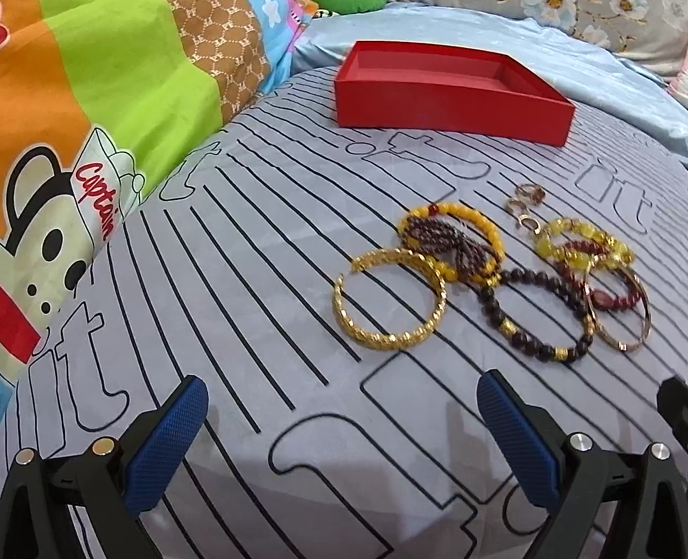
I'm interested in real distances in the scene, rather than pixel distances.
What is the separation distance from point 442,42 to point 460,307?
541 millimetres

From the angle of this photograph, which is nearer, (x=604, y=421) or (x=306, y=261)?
(x=604, y=421)

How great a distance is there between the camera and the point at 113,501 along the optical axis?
0.147ft

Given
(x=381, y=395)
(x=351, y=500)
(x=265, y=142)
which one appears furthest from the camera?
(x=265, y=142)

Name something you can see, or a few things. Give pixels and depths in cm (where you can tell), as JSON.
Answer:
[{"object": "yellow bead bracelet", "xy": [478, 222]}, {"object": "tangled dark-purple bead strand", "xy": [446, 246]}, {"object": "empty red rectangular cardboard tray", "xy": [451, 90], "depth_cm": 25.1}, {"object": "grey line-printed bedspread", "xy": [242, 273], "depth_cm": 18.6}]

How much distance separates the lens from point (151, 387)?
0.456 feet

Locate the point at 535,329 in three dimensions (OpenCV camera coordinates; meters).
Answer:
(0.100, 0.026, 0.151)

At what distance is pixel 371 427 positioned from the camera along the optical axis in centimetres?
12.7

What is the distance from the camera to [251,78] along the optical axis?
36.9 centimetres

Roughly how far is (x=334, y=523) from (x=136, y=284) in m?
0.18

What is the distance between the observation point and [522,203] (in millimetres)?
209

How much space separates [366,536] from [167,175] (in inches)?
12.64

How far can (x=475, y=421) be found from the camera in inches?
4.88

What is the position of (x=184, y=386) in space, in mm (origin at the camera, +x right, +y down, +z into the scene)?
(-57, 38, 104)

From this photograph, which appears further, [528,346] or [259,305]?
[259,305]

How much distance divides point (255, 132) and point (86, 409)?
285mm

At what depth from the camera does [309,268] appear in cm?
18.5

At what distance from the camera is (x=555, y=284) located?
0.529 feet
